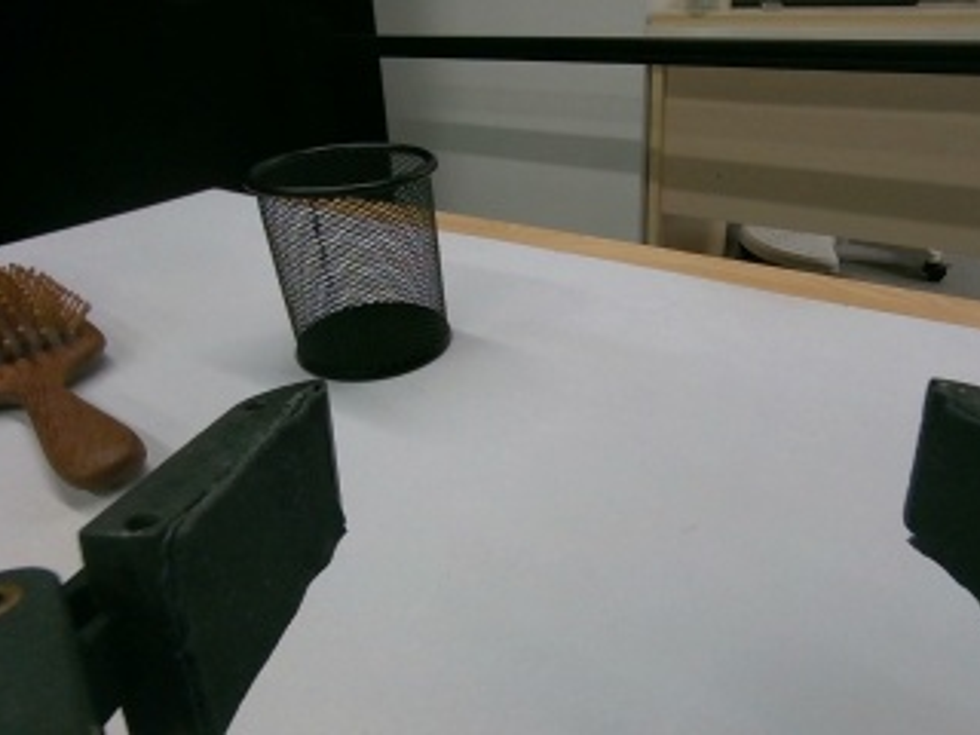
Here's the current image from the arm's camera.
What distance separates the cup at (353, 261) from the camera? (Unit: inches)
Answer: 12.0 in
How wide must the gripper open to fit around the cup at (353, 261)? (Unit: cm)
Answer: 7.6 cm
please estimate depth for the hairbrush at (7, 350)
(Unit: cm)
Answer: 32.5 cm
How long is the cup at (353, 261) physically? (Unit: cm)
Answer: 12.7 cm
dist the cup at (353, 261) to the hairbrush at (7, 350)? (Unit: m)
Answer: 0.183 m
